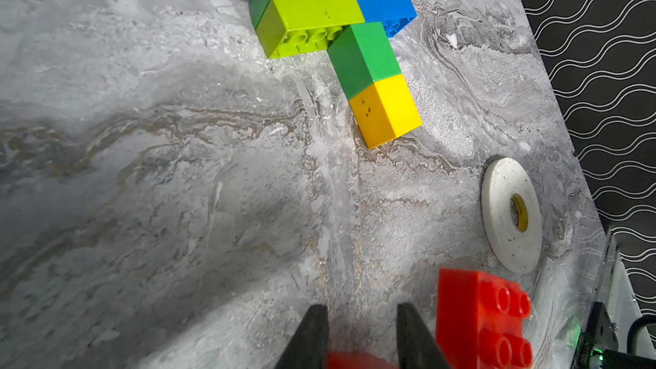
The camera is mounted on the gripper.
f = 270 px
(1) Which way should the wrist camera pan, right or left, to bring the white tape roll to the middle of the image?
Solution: right
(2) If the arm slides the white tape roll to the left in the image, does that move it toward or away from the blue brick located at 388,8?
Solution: toward
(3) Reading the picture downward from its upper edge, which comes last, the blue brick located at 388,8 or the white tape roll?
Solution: the white tape roll
